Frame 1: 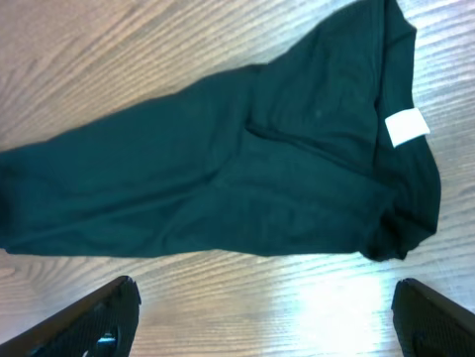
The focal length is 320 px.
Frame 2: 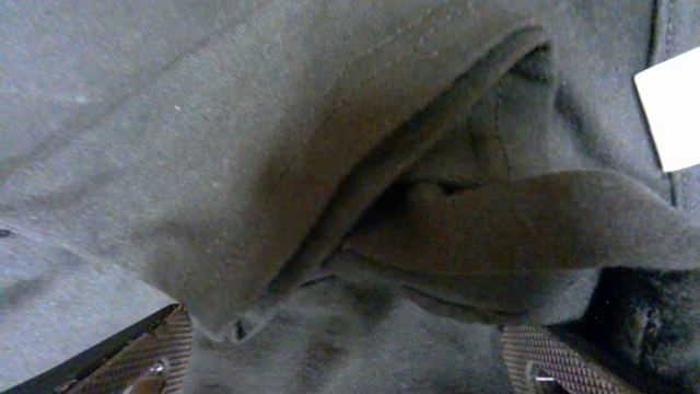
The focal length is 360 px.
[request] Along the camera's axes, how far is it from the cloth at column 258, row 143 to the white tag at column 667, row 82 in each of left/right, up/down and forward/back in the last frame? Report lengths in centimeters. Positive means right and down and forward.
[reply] [11.5, -1.6, -0.8]
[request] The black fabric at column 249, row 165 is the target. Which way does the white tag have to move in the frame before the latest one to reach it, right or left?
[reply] left
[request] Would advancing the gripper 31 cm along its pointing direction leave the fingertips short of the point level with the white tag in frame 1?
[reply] Nope.
